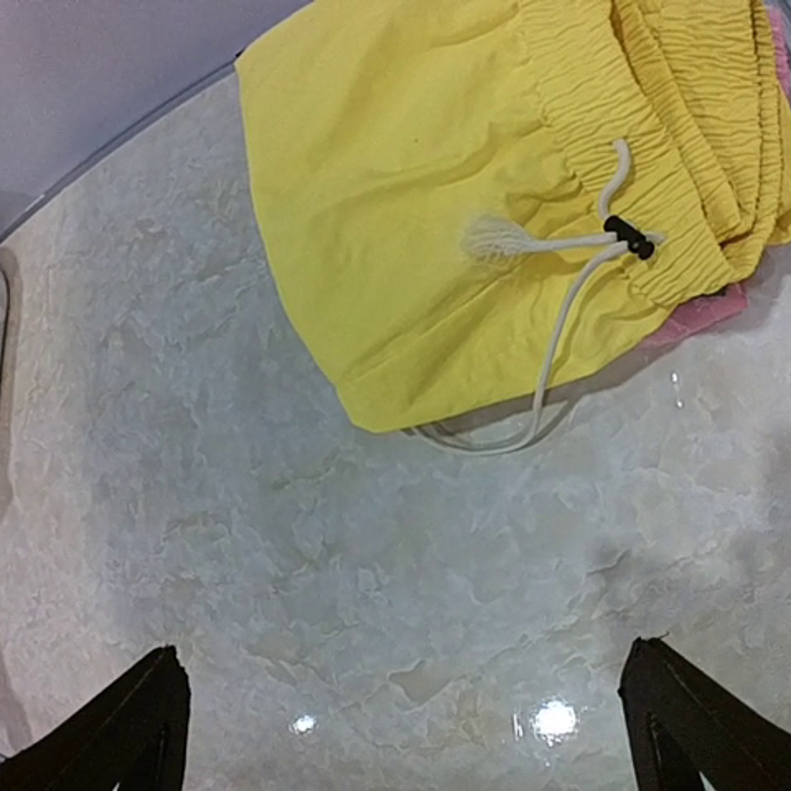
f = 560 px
Toward the yellow garment @ [406, 119], the white drawstring must move in the image in this vertical direction: up.
Best lateral move for the gripper to line up with the white drawstring: right.
